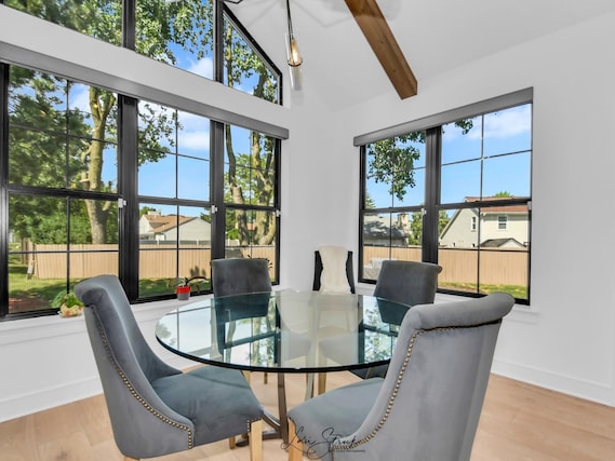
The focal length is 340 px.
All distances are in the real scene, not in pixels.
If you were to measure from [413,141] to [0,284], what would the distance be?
12.3 ft

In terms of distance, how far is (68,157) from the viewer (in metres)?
2.40

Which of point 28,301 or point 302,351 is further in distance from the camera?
point 28,301

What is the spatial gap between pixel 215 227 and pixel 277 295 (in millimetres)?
1113

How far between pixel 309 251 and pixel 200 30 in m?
2.54

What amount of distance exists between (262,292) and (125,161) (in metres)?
1.52

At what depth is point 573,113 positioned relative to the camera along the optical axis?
8.45ft

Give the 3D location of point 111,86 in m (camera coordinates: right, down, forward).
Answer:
(-1.45, -1.06, 2.46)

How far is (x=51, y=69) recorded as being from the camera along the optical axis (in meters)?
2.18

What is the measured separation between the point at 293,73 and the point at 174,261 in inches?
78.7

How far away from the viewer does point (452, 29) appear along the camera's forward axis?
117 inches

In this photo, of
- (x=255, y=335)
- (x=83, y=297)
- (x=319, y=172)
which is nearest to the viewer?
(x=83, y=297)

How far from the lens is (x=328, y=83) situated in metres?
4.03

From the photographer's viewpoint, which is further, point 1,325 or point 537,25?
point 537,25

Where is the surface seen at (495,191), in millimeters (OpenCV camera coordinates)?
(1687, -350, 3067)

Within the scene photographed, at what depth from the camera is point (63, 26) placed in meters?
2.30

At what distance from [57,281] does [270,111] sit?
247 cm

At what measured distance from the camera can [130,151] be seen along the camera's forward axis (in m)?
2.69

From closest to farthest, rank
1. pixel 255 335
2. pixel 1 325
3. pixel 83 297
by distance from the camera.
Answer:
pixel 83 297 → pixel 255 335 → pixel 1 325

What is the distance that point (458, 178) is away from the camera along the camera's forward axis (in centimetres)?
335

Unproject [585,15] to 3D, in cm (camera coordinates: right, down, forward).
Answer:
(202, -157, 250)

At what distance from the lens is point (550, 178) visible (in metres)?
2.68

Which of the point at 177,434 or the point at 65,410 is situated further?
the point at 65,410
